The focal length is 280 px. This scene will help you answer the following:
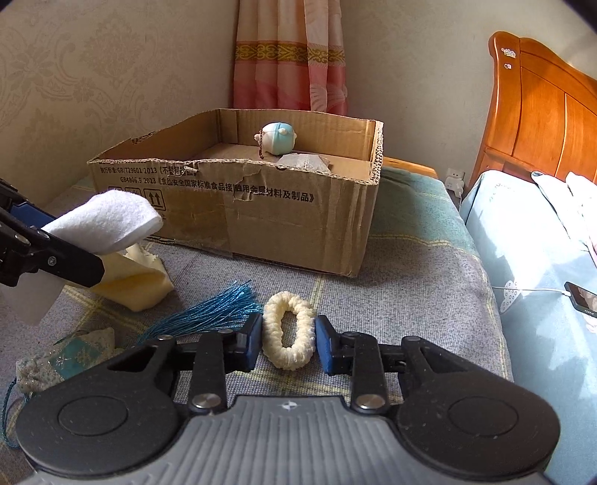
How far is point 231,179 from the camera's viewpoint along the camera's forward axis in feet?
0.557

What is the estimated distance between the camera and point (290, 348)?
144mm

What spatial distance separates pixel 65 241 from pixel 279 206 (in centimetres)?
12.6

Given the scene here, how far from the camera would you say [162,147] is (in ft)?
0.964

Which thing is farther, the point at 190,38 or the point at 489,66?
the point at 489,66

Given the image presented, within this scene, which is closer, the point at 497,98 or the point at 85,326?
the point at 85,326

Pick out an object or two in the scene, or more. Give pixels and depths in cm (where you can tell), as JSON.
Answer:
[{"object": "cream knitted ring", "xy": [288, 329]}, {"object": "brown cardboard box", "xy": [298, 223], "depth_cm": 17.7}]

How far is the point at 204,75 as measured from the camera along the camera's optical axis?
60.8 cm

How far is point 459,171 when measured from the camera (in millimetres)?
1045

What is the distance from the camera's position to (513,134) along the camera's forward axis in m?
0.707

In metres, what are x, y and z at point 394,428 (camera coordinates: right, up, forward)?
(0.024, -0.039, 0.051)

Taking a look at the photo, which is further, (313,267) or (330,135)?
(330,135)

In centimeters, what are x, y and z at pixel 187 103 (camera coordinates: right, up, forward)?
(-25.8, 38.2, 58.9)

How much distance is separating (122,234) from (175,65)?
60.0 cm

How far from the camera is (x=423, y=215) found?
278 mm

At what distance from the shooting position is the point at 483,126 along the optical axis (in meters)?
0.875

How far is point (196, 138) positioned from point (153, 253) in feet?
0.695

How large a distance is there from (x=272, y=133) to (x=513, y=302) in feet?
2.093
